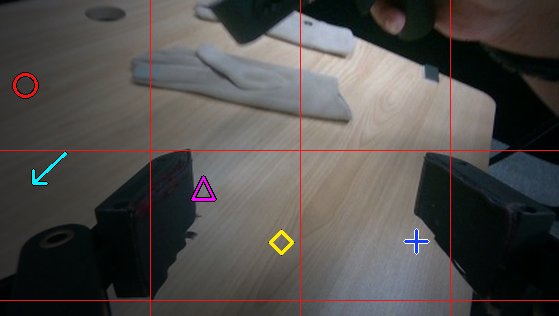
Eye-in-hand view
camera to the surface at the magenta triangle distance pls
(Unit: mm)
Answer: Close to 232 millimetres.
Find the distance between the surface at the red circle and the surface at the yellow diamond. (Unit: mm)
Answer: Roughly 290 millimetres.
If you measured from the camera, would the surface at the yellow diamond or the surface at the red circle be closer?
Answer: Going with the surface at the yellow diamond.
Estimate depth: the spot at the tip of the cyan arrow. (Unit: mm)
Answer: The depth is 210 millimetres.
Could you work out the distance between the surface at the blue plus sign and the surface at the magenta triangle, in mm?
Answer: Straight line: 177 millimetres.
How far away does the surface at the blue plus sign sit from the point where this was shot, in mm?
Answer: The depth is 231 millimetres.
